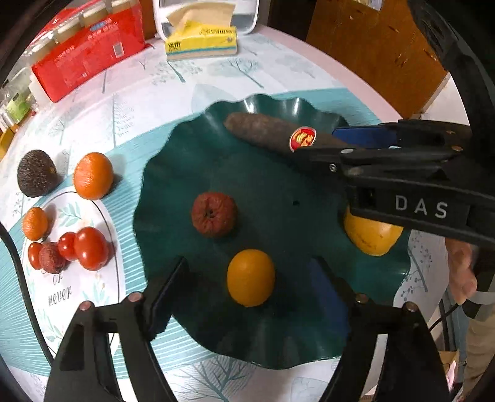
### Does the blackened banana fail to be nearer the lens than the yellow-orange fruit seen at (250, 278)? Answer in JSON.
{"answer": "yes"}

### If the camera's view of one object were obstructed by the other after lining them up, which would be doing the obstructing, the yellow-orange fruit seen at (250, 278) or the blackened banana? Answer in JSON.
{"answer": "the yellow-orange fruit"}

